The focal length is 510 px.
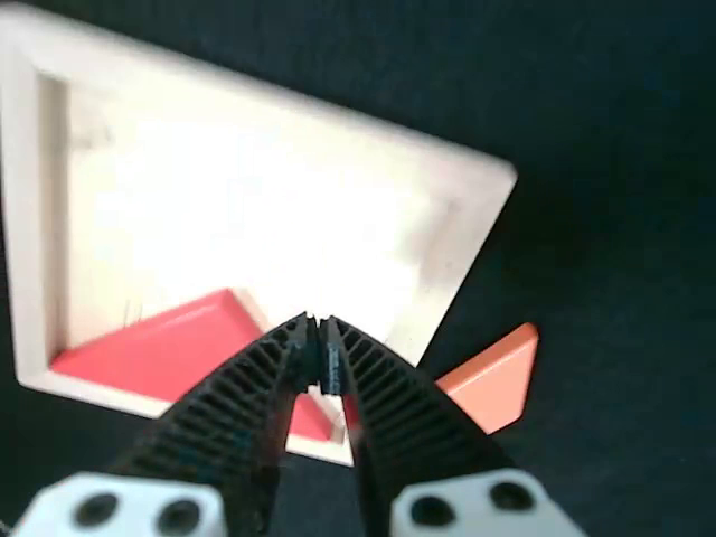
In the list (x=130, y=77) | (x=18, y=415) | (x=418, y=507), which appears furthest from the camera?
(x=18, y=415)

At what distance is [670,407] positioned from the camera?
17.5 centimetres

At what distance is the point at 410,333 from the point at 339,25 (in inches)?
3.56

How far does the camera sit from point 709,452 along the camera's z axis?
0.616 feet

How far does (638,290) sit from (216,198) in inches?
4.83

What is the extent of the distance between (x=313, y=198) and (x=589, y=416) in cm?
12.6

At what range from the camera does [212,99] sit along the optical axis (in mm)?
121

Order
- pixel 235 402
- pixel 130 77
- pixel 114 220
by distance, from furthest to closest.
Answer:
1. pixel 114 220
2. pixel 130 77
3. pixel 235 402

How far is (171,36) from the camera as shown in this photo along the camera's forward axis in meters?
0.116

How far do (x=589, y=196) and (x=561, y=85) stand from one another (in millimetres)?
31

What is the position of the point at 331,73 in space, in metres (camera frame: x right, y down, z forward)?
(-0.005, -0.043, 0.118)

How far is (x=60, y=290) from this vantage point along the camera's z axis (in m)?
0.156

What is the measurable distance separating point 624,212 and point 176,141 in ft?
0.386

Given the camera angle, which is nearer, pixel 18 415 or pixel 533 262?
pixel 533 262

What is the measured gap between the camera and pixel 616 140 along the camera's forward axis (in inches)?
4.90

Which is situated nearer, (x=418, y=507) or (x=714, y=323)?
(x=418, y=507)

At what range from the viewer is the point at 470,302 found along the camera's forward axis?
0.153 metres

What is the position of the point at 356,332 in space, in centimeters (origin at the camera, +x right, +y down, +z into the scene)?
(0.1, 1.7, 12.2)

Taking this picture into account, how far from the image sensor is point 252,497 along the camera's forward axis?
0.083m

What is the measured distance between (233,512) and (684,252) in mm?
133

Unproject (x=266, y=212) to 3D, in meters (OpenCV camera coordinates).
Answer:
(-0.023, -0.013, 0.137)

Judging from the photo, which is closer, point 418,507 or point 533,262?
point 418,507

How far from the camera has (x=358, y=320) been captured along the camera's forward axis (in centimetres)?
15.8
